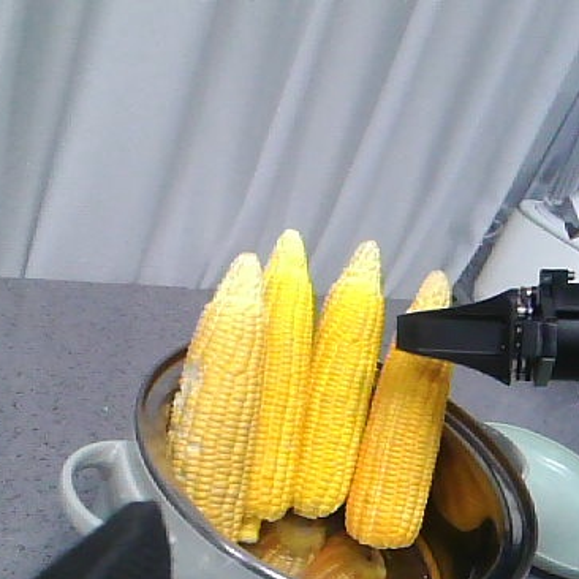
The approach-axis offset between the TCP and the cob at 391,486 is 33 centimeters.
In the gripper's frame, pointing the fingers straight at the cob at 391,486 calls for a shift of 1 centimeter right and 19 centimeters down.
